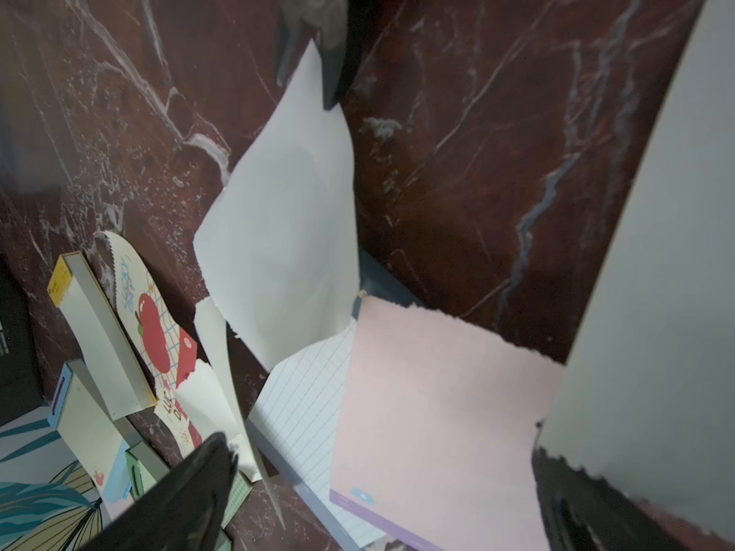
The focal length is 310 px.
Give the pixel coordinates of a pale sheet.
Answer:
(710, 238)

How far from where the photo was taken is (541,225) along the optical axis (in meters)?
0.09

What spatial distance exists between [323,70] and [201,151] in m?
0.10

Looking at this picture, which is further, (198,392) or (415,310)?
(198,392)

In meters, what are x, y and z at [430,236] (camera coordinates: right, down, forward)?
(0.022, -0.013, 0.107)

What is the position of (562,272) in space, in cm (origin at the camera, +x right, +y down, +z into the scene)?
(5.7, -0.1, 8.8)

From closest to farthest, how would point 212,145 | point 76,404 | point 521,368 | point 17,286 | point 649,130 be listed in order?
point 649,130 → point 521,368 → point 212,145 → point 76,404 → point 17,286

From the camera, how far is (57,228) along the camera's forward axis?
12.45 inches

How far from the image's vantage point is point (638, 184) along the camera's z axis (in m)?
0.07

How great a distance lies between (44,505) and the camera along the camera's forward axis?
2.089 ft

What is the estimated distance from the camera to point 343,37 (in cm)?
8.7

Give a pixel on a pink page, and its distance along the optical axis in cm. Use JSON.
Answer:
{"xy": [438, 405], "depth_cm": 11.4}

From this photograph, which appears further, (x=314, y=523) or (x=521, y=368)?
(x=314, y=523)

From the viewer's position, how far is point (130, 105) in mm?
184

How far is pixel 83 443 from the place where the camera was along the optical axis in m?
0.40

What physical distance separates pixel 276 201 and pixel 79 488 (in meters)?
0.90

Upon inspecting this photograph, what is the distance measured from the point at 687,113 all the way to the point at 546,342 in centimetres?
6.3

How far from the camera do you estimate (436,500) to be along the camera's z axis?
127mm

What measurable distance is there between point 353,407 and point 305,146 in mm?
103
